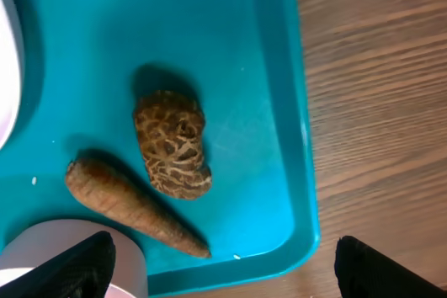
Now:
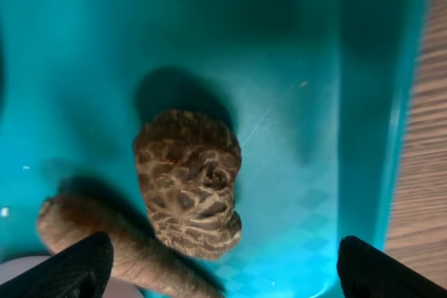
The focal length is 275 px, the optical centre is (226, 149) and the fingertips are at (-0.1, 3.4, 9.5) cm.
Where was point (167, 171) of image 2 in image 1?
[156, 126]
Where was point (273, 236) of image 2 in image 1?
[236, 188]
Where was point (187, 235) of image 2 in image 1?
[172, 177]
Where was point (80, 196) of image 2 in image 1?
[94, 159]
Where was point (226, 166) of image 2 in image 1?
[193, 123]
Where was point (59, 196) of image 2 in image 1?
[79, 159]
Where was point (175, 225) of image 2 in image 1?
[163, 167]
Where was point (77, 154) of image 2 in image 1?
[92, 128]
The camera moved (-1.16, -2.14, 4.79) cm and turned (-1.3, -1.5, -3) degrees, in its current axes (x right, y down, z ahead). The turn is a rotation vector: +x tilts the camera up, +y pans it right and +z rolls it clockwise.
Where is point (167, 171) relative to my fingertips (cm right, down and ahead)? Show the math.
Same point in image 1: (156, 126)
Lens distortion: small
With the camera's turn undone = (156, 126) rotated by (1.3, 1.5, 3) degrees = (165, 116)
Shift in y = 116 - 171 = -55 px
Pixels from centre = 116 - 149 = -33 px
Depth = (focal length * move down - pixels from centre * move ahead) / shift = (275 * (-2.14) - (-33) * 4.79) / (-55) = (-588.5 - (-158.07)) / (-55) = -430.43 / (-55) = 7.8 cm
Right of the camera = (x - centre x) * depth / focal length = (167 - 226) * 7.8 / 275 = -1.7 cm
Down from the camera = (y - centre y) * depth / focal length = (171 - 149) * 7.8 / 275 = 0.6 cm
Offset = (right, down, depth) - fingertips = (-1.7, 0.6, 7.8) - (-0.1, 3.4, 9.5) = (-1.6, -2.8, -1.7) cm
If I closed now, would that point be between the fingertips? no
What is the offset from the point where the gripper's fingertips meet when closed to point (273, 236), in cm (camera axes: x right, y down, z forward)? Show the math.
Same point in image 1: (236, 188)
Lens distortion: small
With the camera's turn undone = (236, 188) rotated by (1.3, 1.5, 3) degrees = (241, 182)
Shift in y = 182 - 236 = -54 px
Pixels from centre = 182 - 149 = 33 px
Depth = (focal length * move down - pixels from centre * move ahead) / shift = (275 * (-2.14) - 33 * 4.79) / (-54) = (-588.5 - 158.07) / (-54) = -746.57 / (-54) = 13.8 cm
Right of the camera = (x - centre x) * depth / focal length = (273 - 226) * 13.8 / 275 = 2.4 cm
Down from the camera = (y - centre y) * depth / focal length = (236 - 149) * 13.8 / 275 = 4.4 cm
Offset = (right, down, depth) - fingertips = (2.4, 4.4, 13.8) - (-0.1, 3.4, 9.5) = (2.5, 1.0, 4.3) cm
If I closed now, would that point be between the fingertips? no
